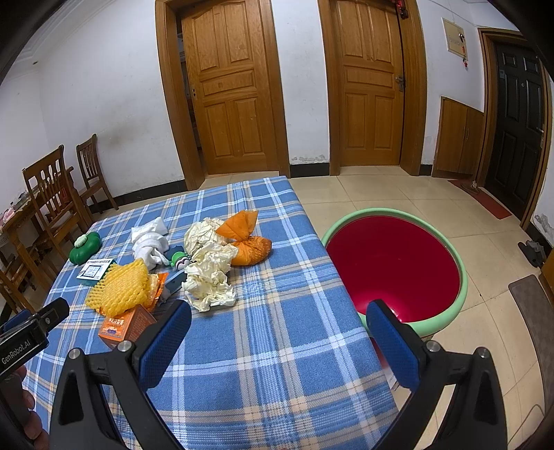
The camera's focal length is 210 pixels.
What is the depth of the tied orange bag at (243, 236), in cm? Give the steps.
Physical size ≈ 6.6 cm
Edges: (233, 215), (257, 263)
Size in pixels = √((257 - 233)² + (263 - 215)²) = 54 px
Depth = focal length · physical size / size in pixels = 210 · 6.6 / 54 = 25.7 cm
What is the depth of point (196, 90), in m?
1.56
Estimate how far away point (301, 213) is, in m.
0.34
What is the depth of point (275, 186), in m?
0.44
